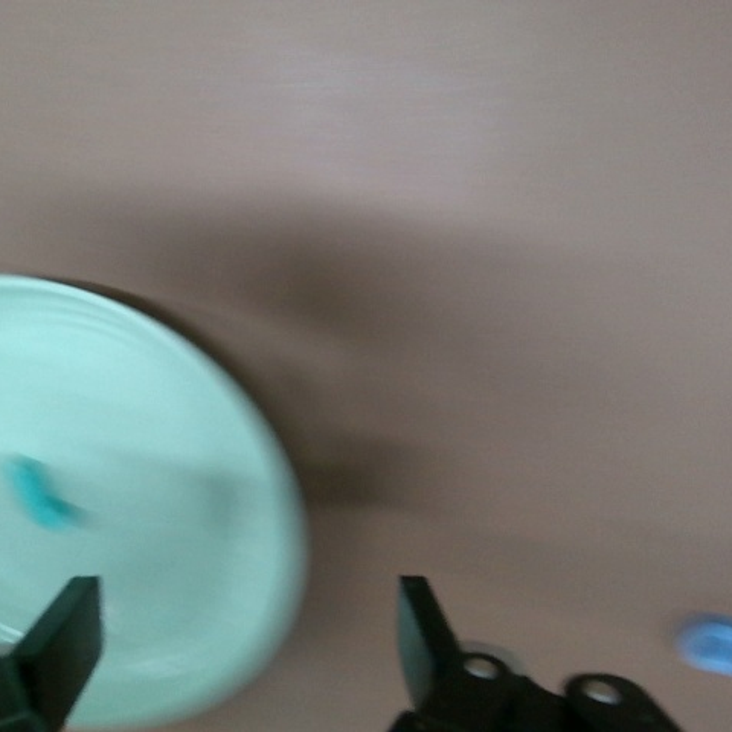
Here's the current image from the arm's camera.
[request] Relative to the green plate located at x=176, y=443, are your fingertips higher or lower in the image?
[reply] In the image, the fingertips appear lower than the green plate located at x=176, y=443.
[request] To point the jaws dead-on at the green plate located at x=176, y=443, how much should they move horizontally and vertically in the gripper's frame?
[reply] To center the green plate located at x=176, y=443 on the tool axis, the gripper moves 3.3 centimetres left and 2.9 centimetres up.
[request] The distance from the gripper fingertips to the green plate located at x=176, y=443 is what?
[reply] The fingertips are 8.1 centimetres from the green plate located at x=176, y=443.
